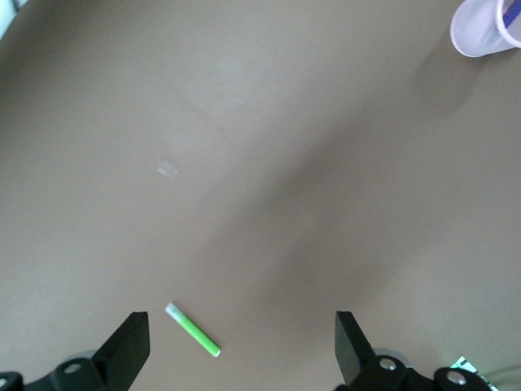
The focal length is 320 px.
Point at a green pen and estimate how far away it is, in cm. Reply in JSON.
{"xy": [185, 322], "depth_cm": 55.5}
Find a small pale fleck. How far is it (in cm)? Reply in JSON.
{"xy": [167, 169], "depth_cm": 48.9}
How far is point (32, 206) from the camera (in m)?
0.499
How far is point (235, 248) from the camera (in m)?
0.525
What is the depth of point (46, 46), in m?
0.440
